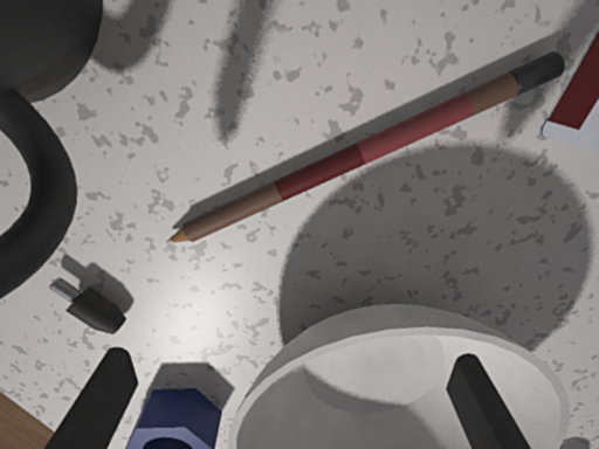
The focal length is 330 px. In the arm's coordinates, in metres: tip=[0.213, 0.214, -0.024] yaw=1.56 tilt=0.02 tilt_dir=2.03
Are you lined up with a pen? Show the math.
Pen: pixel (377, 146)
Where the gripper would land: (293, 259)
Error right in the picture ≈ 0.026 m
Error up in the picture ≈ 0.049 m
Picture right, in the arm's axes = (cos(yaw), sin(yaw)) = (cos(1.56), sin(1.56)) = (0.011, 1.000)
Picture up, in the arm's axes = (-sin(yaw), cos(yaw)) = (-1.000, 0.011)
Move = error right · picture right + error up · picture up = 0.026 · (0.011, 1.000) + 0.049 · (-1.000, 0.011) = (-0.049, 0.027) m
Target = tip + move = (0.213, 0.214) + (-0.049, 0.027) = (0.164, 0.241) m
Length of the move = √((-0.049)² + 0.027²) = 0.056 m
Lined up (within 0.02 m)? 0.056 ≥ 0.02, so no
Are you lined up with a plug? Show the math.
Plug: pixel (90, 306)
Where the gripper would land: (293, 259)
Error right in the picture ≈ -0.081 m
Error up in the picture ≈ -0.016 m
Picture right, in the arm's axes = (cos(yaw), sin(yaw)) = (cos(1.56), sin(1.56)) = (0.011, 1.000)
Picture up, in the arm's axes = (-sin(yaw), cos(yaw)) = (-1.000, 0.011)
Move = error right · picture right + error up · picture up = -0.081 · (0.011, 1.000) + (-0.016) · (-1.000, 0.011) = (0.015, -0.081) m
Target = tip + move = (0.213, 0.214) + (0.015, -0.081) = (0.228, 0.133) m
Length of the move = √(0.015² + (-0.081)²) = 0.082 m
Lined up (within 0.02 m)? 0.082 ≥ 0.02, so no
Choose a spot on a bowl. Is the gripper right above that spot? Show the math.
Bowl: pixel (392, 385)
Where the gripper would land: (293, 259)
Error right in the picture ≈ 0.051 m
Error up in the picture ≈ -0.070 m
Picture right, in the arm's axes = (cos(yaw), sin(yaw)) = (cos(1.56), sin(1.56)) = (0.011, 1.000)
Picture up, in the arm's axes = (-sin(yaw), cos(yaw)) = (-1.000, 0.011)
Move = error right · picture right + error up · picture up = 0.051 · (0.011, 1.000) + (-0.070) · (-1.000, 0.011) = (0.071, 0.050) m
Target = tip + move = (0.213, 0.214) + (0.071, 0.050) = (0.284, 0.264) m
Length of the move = √(0.071² + 0.050²) = 0.087 m
Lined up (within 0.02 m)? 0.087 ≥ 0.02, so no
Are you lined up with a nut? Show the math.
Nut: pixel (177, 421)
Where the gripper would land: (293, 259)
Error right in the picture ≈ -0.053 m
Error up in the picture ≈ -0.079 m
Picture right, in the arm's axes = (cos(yaw), sin(yaw)) = (cos(1.56), sin(1.56)) = (0.011, 1.000)
Picture up, in the arm's axes = (-sin(yaw), cos(yaw)) = (-1.000, 0.011)
Move = error right · picture right + error up · picture up = -0.053 · (0.011, 1.000) + (-0.079) · (-1.000, 0.011) = (0.078, -0.054) m
Target = tip + move = (0.213, 0.214) + (0.078, -0.054) = (0.291, 0.160) m
Length of the move = √(0.078² + (-0.054)²) = 0.095 m
Lined up (within 0.02 m)? 0.095 ≥ 0.02, so no
